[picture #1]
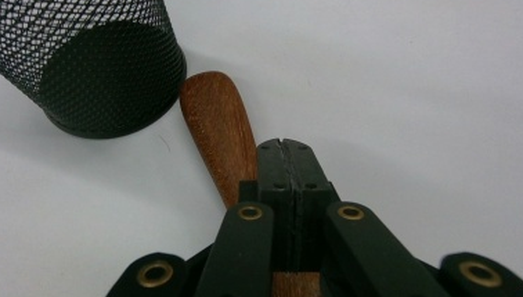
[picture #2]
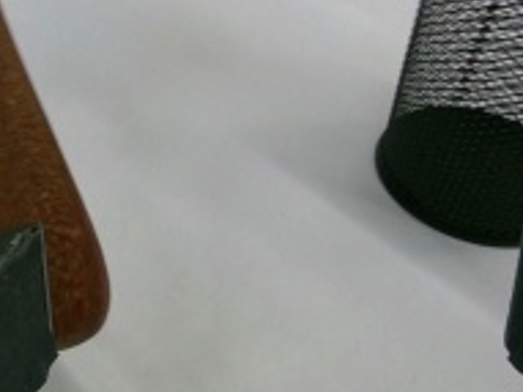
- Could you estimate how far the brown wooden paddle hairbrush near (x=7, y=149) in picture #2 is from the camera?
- around 11.9cm
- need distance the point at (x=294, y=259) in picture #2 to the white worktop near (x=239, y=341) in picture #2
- around 4.1cm
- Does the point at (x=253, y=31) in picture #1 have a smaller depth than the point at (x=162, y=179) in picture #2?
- yes
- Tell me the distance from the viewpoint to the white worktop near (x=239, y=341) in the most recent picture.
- around 18.9cm
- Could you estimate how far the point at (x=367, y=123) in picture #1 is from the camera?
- around 16.3cm
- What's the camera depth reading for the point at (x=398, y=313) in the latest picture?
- around 20.4cm
